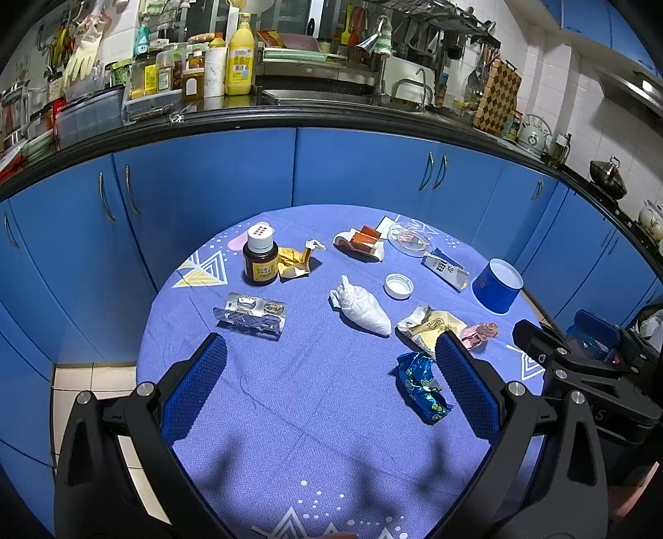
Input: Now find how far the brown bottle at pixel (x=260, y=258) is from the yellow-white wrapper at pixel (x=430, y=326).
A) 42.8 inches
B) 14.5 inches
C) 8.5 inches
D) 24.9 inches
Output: C) 8.5 inches
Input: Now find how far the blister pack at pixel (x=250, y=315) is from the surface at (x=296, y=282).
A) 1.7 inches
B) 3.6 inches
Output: B) 3.6 inches
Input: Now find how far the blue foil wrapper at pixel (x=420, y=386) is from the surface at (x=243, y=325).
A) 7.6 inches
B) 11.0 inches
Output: A) 7.6 inches
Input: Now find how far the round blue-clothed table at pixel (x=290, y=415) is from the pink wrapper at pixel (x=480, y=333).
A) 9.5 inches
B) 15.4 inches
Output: A) 9.5 inches
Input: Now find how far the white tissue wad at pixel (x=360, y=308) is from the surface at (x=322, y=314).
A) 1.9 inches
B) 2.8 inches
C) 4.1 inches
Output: A) 1.9 inches
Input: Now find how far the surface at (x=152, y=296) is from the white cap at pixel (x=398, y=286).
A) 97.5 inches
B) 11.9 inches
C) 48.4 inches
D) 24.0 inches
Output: D) 24.0 inches
